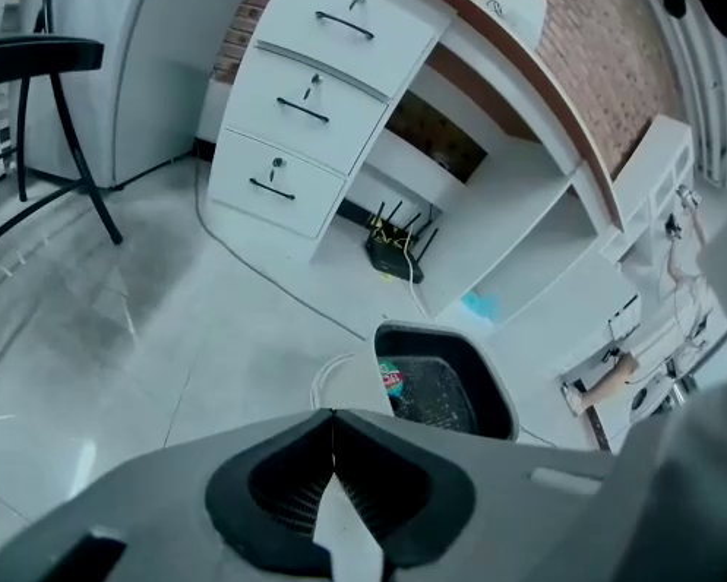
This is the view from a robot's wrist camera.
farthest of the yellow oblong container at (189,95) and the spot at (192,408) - can't see any yellow oblong container
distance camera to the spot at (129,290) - 27.5 cm
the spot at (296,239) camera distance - 55.7 cm
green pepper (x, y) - not in this picture
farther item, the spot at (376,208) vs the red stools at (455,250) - red stools not visible
